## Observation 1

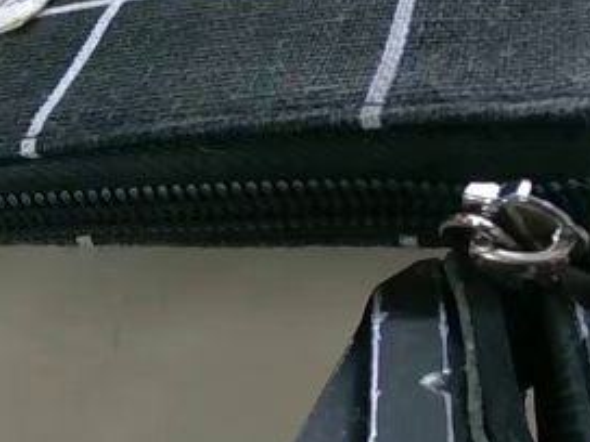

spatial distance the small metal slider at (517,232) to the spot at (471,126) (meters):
0.011
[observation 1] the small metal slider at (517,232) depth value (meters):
0.079
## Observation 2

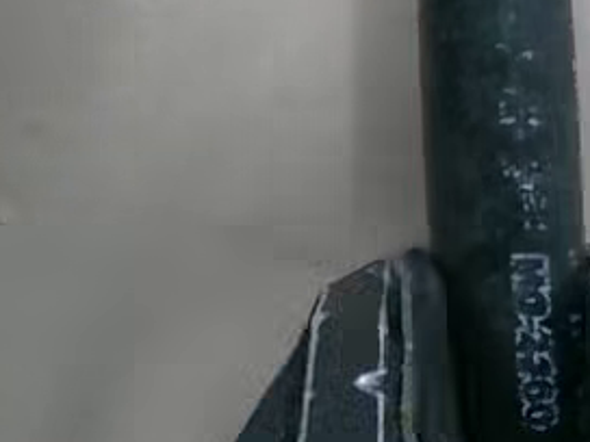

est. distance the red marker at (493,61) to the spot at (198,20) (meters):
0.040
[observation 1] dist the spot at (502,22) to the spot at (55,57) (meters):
0.062
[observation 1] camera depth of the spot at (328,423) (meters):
0.068
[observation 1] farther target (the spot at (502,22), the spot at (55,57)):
spot at (55,57)
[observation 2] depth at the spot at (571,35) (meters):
0.089
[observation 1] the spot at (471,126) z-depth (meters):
0.079
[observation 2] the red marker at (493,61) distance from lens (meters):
0.086
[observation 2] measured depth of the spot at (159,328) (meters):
0.103
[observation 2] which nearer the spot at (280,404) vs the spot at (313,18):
spot at (280,404)
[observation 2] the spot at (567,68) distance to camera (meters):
0.088
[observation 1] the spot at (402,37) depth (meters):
0.094
